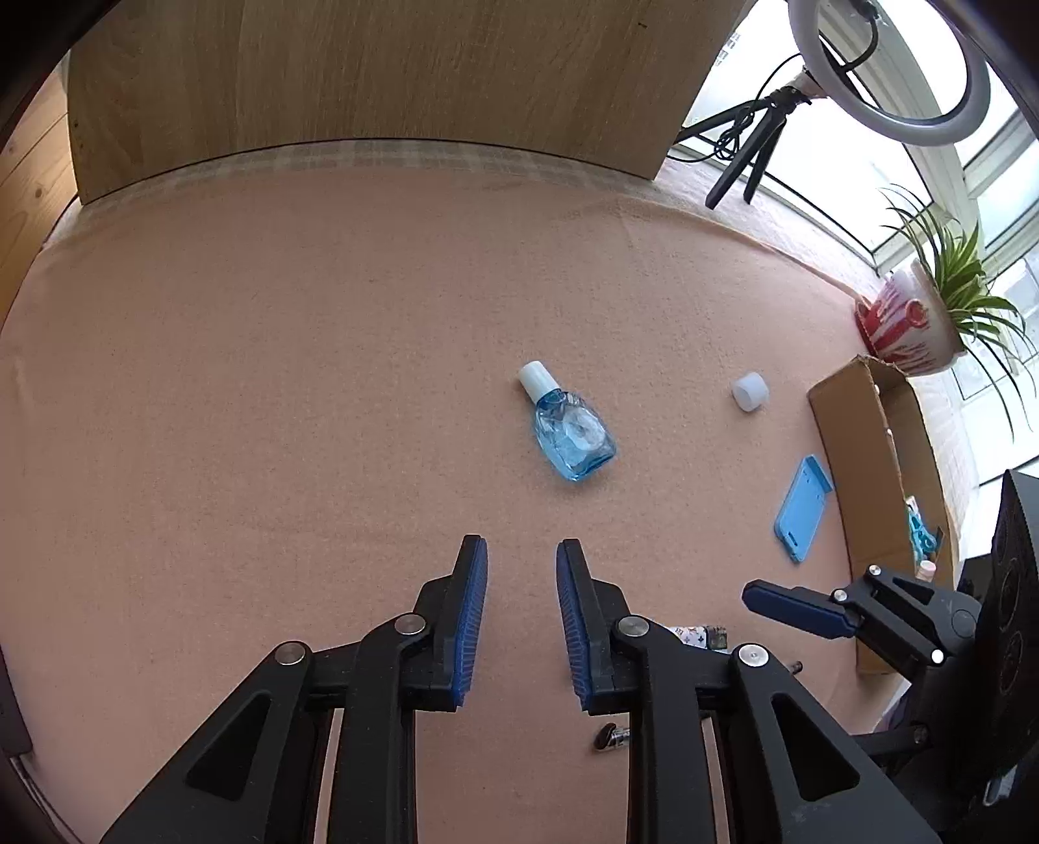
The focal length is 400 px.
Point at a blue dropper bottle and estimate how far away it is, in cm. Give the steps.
Pixel: (571, 435)
Edge pixels: (523, 367), (596, 469)
Size in pixels = √((596 - 523)² + (469 - 367)²) = 125 px
Actual size ≈ 5.6 cm
Depth = focal length · actual size / size in pixels = 400 · 5.6 / 125 = 17.9 cm
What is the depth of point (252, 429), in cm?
13.9
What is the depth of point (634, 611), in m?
0.164
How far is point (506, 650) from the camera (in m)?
0.142
